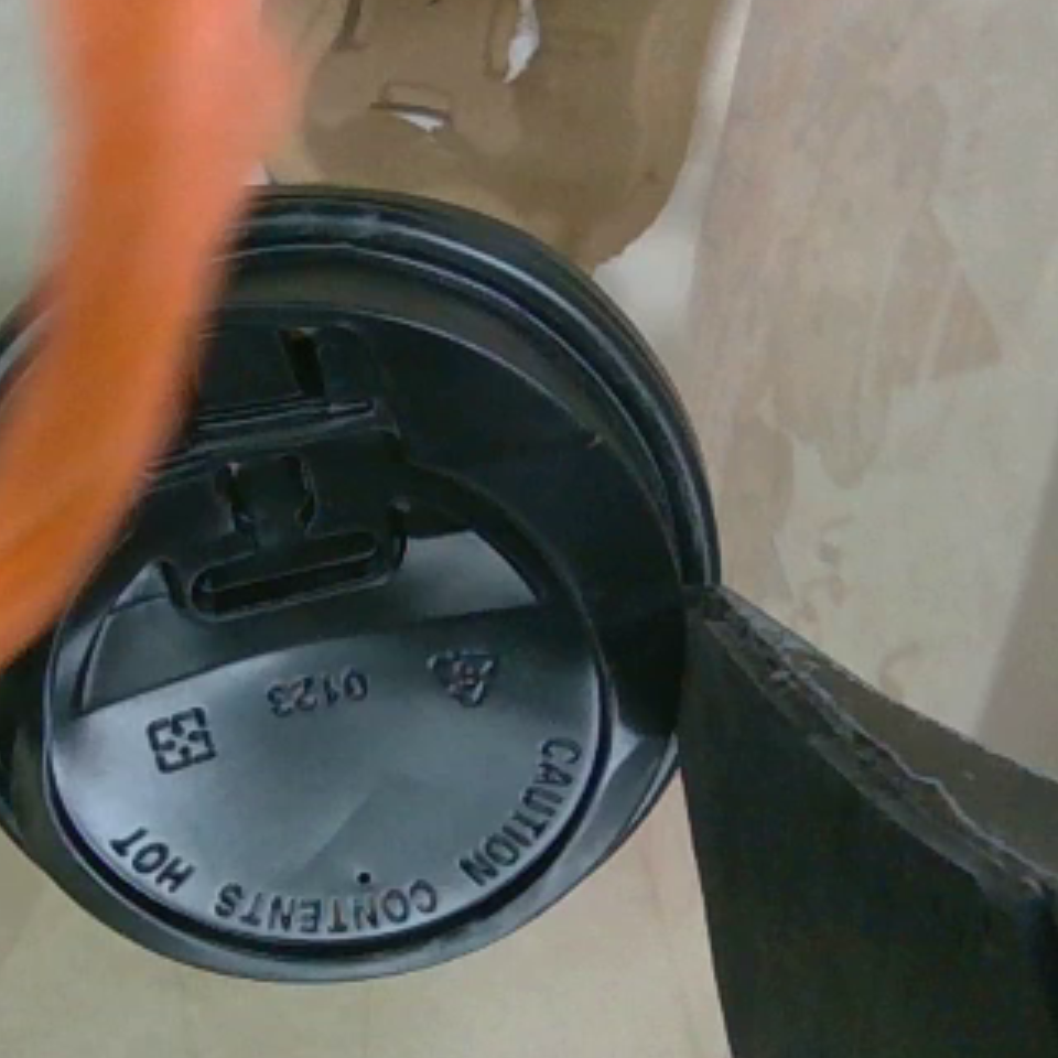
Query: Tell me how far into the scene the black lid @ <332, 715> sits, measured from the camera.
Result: about 14.5 centimetres
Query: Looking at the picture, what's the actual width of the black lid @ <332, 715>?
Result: about 6.0 centimetres
